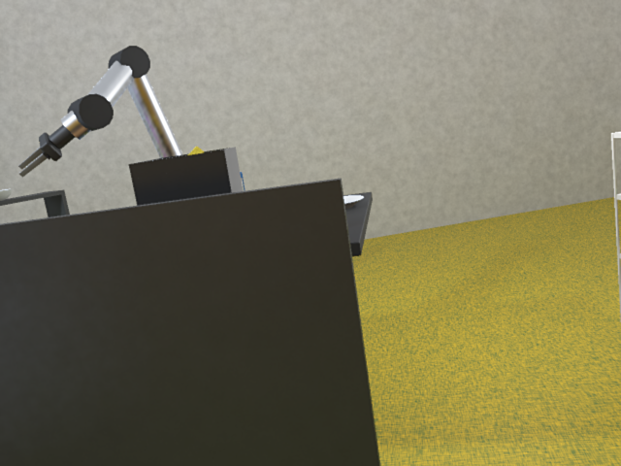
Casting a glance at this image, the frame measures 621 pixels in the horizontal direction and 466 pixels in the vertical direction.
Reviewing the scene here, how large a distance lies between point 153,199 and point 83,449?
1.628 ft

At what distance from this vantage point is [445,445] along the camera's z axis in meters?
1.74

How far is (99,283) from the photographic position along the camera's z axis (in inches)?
34.52

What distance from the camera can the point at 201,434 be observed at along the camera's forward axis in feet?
2.97

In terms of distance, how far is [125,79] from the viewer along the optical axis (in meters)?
1.65

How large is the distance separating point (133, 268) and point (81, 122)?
0.81m

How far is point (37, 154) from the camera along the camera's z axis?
1.57 meters

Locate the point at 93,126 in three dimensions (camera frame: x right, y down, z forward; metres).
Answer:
(-0.585, -0.287, 1.515)

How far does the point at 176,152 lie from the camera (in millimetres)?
1795

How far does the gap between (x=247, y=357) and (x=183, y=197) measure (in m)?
0.44

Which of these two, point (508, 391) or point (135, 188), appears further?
point (508, 391)

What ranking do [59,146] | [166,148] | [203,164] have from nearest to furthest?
[203,164]
[59,146]
[166,148]

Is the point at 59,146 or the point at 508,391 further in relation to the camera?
the point at 508,391

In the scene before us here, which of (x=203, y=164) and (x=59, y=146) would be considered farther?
(x=59, y=146)

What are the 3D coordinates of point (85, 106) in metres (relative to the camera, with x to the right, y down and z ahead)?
(-0.600, -0.338, 1.500)

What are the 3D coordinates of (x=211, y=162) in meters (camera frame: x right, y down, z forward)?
(-0.207, -0.147, 1.170)

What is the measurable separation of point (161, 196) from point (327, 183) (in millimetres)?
507

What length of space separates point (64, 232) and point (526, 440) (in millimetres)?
1467

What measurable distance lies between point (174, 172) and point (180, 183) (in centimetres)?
2.6

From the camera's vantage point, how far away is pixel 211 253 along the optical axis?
84.2 centimetres

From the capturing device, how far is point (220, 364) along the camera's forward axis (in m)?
0.88

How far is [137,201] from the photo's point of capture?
3.858ft

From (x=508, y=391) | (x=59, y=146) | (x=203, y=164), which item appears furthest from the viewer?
(x=508, y=391)
